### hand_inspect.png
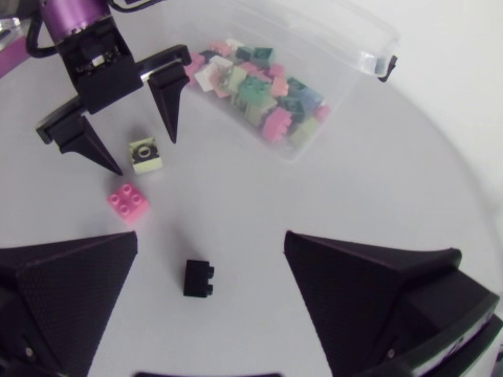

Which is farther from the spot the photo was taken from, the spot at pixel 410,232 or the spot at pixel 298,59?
the spot at pixel 410,232

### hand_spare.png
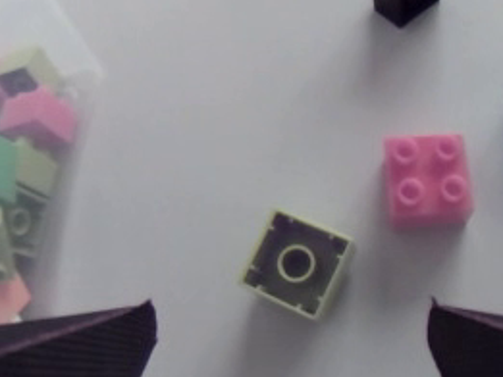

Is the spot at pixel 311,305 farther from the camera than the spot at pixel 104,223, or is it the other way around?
the spot at pixel 104,223

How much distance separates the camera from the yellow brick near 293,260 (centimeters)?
15.5 centimetres

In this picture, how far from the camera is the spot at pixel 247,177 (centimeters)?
19.3 centimetres

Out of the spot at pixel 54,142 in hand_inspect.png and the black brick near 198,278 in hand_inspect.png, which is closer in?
the black brick near 198,278 in hand_inspect.png

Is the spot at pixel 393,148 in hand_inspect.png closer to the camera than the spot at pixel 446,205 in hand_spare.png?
nope

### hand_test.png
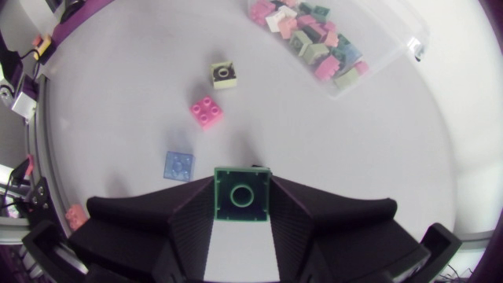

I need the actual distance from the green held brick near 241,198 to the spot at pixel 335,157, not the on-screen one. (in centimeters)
18.2 centimetres

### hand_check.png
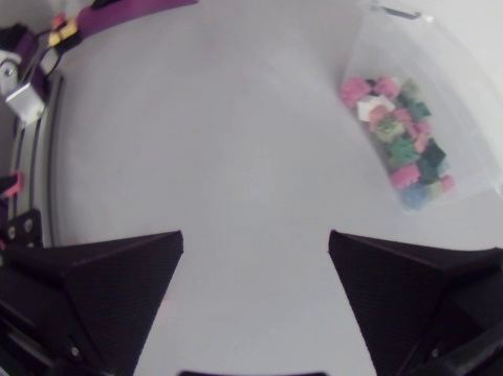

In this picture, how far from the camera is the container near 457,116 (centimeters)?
14.9 centimetres

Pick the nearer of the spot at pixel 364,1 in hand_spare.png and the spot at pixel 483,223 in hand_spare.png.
the spot at pixel 483,223 in hand_spare.png

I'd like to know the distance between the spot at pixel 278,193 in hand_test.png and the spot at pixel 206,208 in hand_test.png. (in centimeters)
3.7 centimetres

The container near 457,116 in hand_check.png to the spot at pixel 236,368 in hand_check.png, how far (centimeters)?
33.9 centimetres

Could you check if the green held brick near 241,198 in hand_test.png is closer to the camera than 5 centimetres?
nope

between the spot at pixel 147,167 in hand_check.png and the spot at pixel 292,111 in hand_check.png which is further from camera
the spot at pixel 292,111 in hand_check.png

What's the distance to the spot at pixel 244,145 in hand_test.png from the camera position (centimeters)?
22.4 centimetres

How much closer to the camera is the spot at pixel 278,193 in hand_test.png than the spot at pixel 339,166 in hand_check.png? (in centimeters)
22.2 centimetres

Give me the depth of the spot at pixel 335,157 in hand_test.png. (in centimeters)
23.0 centimetres

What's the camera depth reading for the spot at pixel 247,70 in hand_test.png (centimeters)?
25.7 centimetres

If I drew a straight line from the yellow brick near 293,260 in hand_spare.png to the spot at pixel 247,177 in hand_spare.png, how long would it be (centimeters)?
5.2 centimetres

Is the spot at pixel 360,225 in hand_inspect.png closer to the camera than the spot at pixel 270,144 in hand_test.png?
nope

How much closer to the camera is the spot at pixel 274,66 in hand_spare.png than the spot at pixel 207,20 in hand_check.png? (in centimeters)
20.1 centimetres

